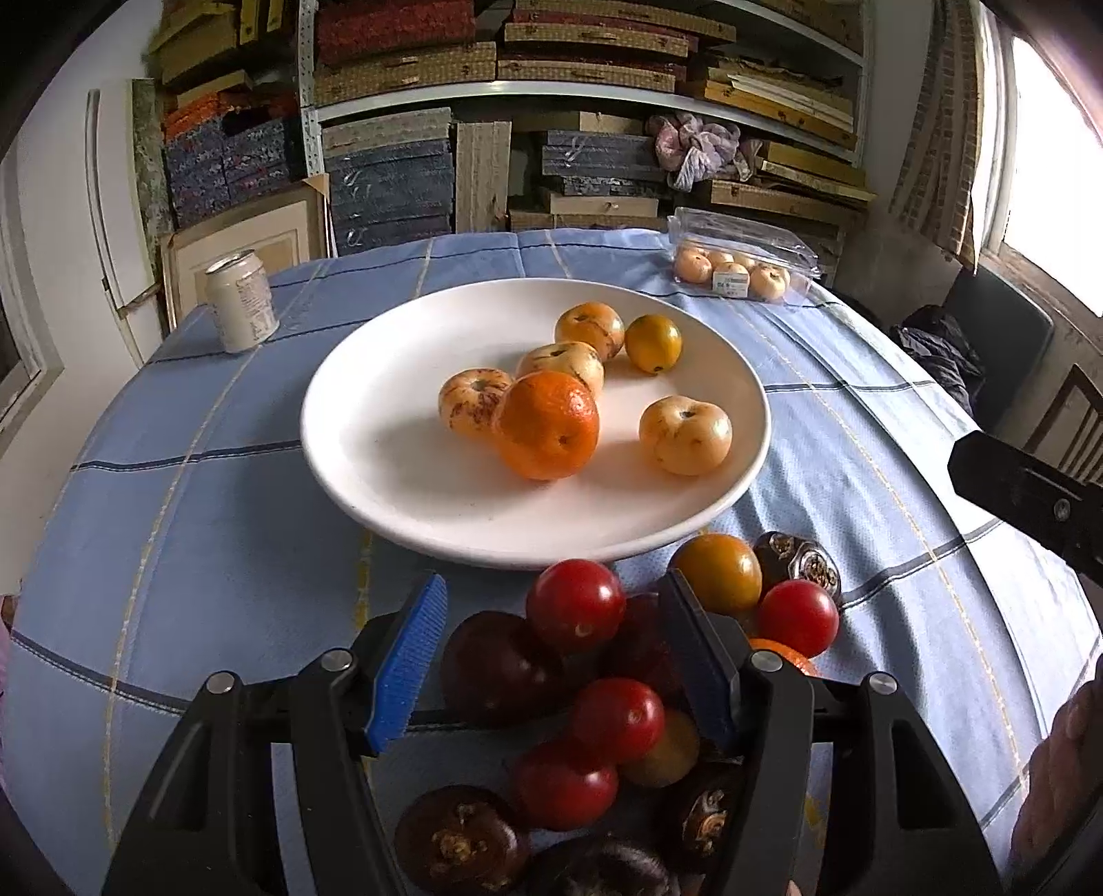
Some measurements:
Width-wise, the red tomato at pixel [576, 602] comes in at 2.7 cm.
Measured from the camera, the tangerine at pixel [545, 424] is 17.1 cm away.
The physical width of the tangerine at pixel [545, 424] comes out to 4.5 cm.
